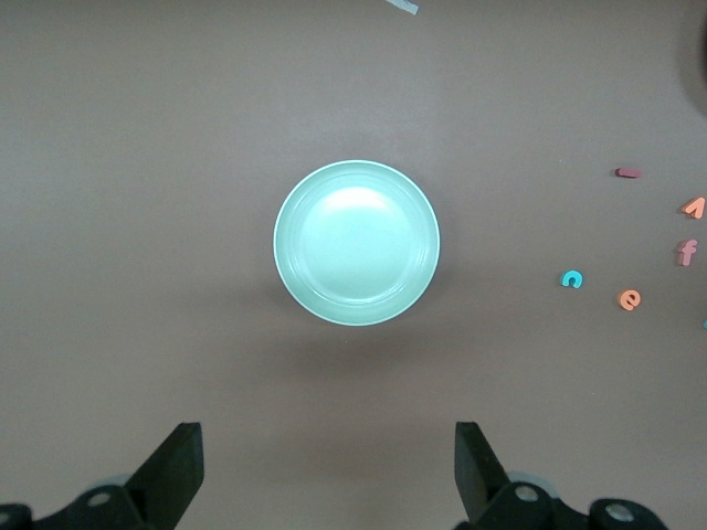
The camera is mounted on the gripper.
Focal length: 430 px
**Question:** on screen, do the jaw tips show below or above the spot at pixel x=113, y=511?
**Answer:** above

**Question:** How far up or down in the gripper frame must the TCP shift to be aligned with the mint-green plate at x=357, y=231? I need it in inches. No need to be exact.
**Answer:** 3 up

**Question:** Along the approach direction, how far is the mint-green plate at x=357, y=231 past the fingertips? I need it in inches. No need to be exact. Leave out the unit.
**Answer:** 15

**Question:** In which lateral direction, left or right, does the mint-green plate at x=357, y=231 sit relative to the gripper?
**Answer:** right

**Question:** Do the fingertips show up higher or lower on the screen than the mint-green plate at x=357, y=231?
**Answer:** lower

